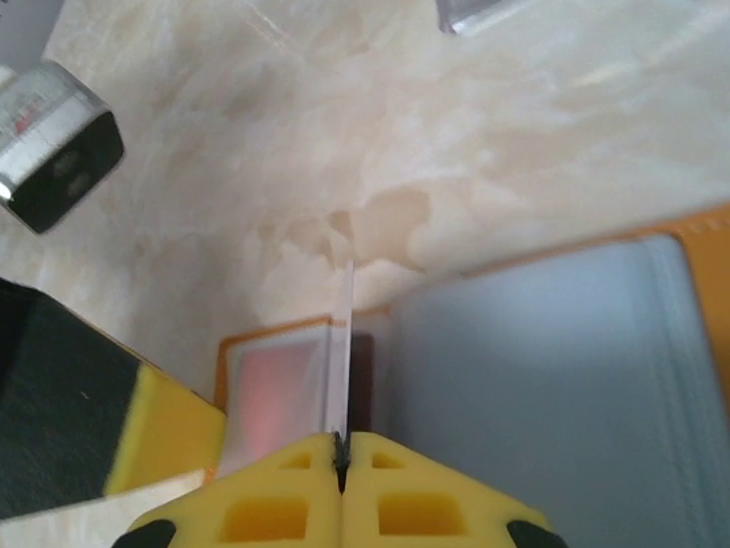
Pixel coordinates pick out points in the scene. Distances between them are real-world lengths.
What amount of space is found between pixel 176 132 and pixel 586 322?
0.751ft

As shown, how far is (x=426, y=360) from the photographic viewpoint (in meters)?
0.13

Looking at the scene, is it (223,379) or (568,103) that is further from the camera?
(223,379)

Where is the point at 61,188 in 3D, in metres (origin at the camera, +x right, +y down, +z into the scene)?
(-0.093, -0.026, 0.155)

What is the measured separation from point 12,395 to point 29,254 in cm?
27.4

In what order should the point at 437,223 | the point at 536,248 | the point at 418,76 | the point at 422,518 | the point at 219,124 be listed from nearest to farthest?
the point at 422,518, the point at 536,248, the point at 437,223, the point at 418,76, the point at 219,124

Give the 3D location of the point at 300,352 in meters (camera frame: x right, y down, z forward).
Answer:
(-0.019, 0.023, 0.156)

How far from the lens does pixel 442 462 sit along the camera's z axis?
0.12 m

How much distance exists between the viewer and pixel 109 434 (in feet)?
0.44

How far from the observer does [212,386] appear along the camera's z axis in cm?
18.6

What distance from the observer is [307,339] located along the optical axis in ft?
0.52

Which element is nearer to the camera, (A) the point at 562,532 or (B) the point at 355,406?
(A) the point at 562,532

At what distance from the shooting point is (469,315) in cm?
13.0

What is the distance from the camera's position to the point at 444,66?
0.537ft

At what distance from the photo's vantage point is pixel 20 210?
143 mm

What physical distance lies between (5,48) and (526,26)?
26.32 inches

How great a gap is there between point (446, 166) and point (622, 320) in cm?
6.6

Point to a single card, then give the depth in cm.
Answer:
(344, 340), 14.8 cm
